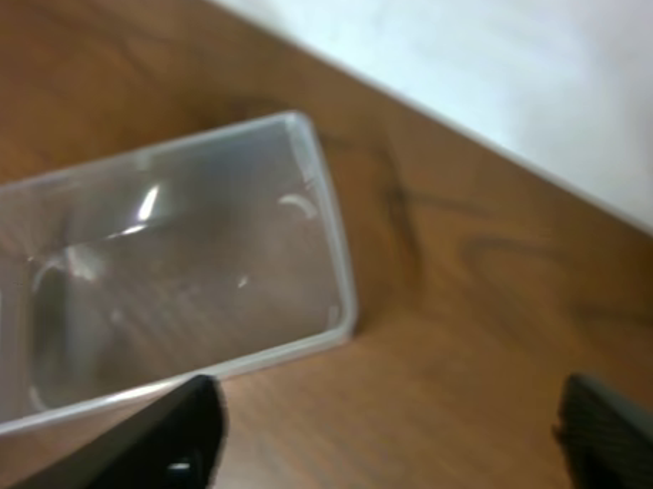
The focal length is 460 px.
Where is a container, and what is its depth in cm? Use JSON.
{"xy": [141, 270], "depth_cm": 43.6}
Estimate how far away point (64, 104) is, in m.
0.513
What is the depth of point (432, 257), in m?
0.424
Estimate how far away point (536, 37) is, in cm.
32.4
